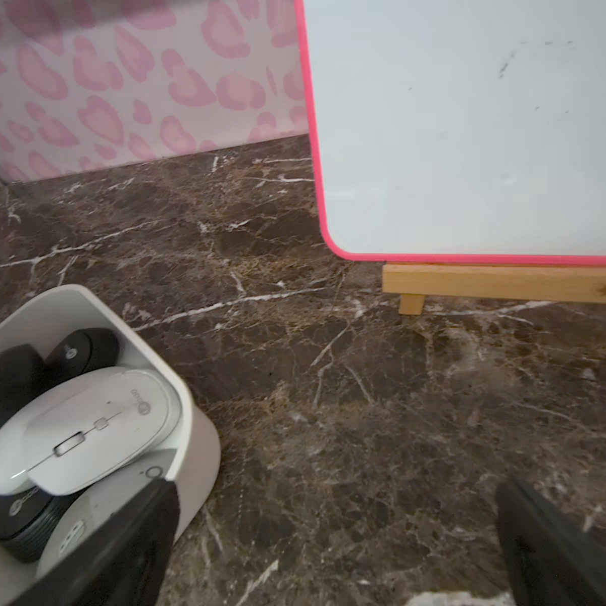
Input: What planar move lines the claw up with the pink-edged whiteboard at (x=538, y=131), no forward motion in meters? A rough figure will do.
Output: right by 0.12, then up by 0.08
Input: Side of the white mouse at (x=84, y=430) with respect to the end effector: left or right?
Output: left
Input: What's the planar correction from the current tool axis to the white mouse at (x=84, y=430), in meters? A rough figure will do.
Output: left by 0.17, then down by 0.09
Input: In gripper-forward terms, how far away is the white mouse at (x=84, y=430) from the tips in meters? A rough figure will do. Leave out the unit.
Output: 0.11
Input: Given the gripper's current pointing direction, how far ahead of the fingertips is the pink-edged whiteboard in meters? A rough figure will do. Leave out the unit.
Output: 0.16
